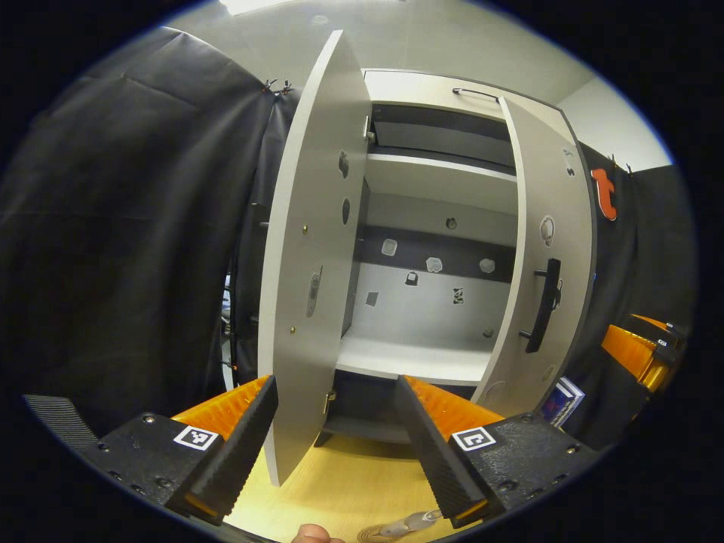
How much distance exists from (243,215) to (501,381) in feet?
2.667

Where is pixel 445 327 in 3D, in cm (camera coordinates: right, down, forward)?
(24.0, 17.9, 64.2)

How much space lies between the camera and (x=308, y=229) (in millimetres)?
196

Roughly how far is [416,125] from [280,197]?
51.4 centimetres

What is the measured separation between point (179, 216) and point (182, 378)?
1.660ft

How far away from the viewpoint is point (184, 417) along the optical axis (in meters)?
0.066

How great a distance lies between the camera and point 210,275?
586 millimetres

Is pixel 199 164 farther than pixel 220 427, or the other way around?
pixel 199 164

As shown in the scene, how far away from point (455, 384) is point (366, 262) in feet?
1.415

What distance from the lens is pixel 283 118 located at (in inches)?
28.75

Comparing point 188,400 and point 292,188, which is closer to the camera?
point 292,188

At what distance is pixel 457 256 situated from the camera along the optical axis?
2.072 feet

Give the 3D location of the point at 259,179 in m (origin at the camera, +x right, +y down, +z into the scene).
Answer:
(-0.341, -0.356, 0.708)

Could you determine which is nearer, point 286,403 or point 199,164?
point 286,403

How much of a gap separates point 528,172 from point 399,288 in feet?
1.599

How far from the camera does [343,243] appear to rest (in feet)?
1.070

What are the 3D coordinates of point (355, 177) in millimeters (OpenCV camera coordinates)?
(-7, -161, 339)

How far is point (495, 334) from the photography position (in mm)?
613

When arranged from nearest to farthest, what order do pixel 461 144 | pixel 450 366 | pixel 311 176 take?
pixel 311 176 < pixel 450 366 < pixel 461 144

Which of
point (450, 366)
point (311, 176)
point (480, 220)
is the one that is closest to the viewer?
point (311, 176)

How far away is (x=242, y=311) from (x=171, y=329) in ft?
0.968

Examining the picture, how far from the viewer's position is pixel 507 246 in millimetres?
604

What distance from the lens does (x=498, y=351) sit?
232mm
